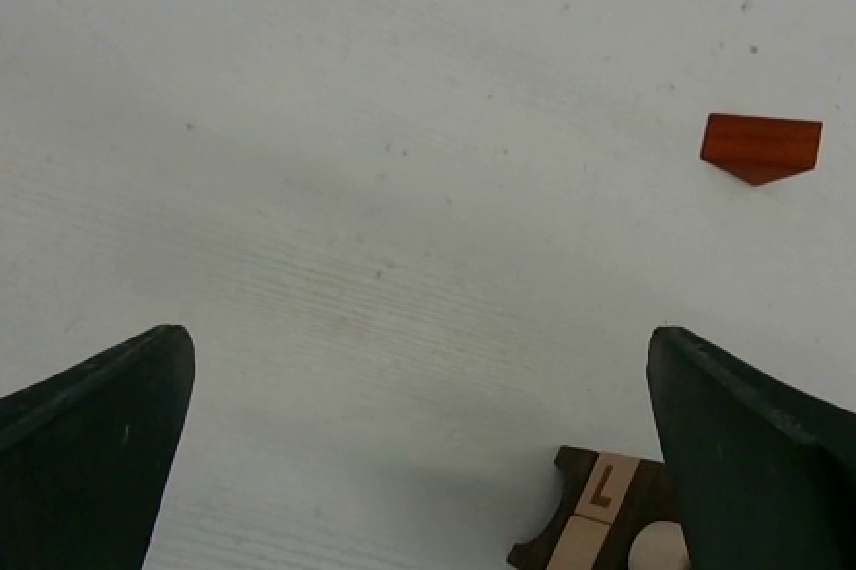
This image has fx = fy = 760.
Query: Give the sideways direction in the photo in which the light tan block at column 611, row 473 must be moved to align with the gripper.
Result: Left
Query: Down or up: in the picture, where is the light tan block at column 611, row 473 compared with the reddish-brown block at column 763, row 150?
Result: Down
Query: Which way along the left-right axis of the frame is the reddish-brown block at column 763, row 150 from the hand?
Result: Right
